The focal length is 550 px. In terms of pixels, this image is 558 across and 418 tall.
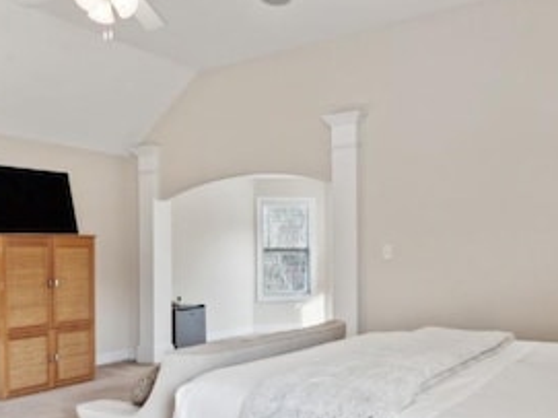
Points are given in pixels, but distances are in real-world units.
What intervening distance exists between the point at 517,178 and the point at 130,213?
4406 mm

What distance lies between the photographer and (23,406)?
4623mm

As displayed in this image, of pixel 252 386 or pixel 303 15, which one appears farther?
pixel 303 15

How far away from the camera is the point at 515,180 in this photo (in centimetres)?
395

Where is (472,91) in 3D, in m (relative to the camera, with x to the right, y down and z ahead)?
(1.49, -0.88, 4.22)

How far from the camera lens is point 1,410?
178 inches

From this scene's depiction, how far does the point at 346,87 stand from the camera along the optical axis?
487 cm

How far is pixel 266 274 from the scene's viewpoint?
8.36 metres

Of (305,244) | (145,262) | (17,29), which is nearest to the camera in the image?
(17,29)

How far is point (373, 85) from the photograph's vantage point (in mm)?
4723

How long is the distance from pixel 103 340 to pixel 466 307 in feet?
13.5

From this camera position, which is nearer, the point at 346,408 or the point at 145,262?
the point at 346,408

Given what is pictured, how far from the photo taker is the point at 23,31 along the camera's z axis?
4.96 meters

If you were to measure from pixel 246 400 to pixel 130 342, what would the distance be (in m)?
4.78

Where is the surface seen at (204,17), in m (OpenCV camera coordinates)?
(-0.55, -1.49, 4.71)

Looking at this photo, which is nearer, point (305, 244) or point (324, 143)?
point (324, 143)

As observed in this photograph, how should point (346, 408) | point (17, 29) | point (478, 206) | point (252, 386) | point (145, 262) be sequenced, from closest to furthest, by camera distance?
point (346, 408), point (252, 386), point (478, 206), point (17, 29), point (145, 262)

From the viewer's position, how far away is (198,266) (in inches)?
312

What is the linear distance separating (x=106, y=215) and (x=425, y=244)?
3794 millimetres

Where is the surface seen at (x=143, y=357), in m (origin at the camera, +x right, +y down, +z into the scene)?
(-1.52, 1.72, 6.38)

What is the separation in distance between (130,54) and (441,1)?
9.55 feet

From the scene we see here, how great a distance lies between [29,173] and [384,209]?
11.8 feet

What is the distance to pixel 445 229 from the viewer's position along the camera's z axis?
4.23 meters
